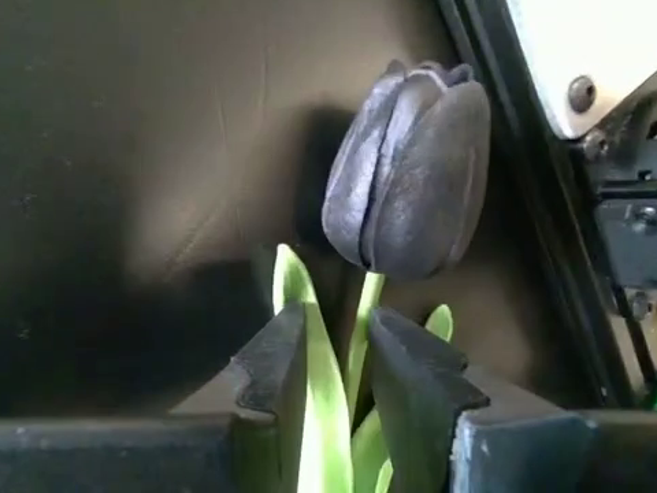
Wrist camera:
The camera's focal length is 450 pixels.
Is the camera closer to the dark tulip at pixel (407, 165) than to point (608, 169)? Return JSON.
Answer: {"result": true}
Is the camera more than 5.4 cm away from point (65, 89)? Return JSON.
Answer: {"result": true}
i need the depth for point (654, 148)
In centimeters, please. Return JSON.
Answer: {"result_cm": 11.7}
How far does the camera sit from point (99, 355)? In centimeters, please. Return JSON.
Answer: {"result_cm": 9.1}
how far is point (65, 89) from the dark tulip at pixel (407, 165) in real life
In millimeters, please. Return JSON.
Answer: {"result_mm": 68}
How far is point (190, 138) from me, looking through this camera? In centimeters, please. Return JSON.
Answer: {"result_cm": 9.5}
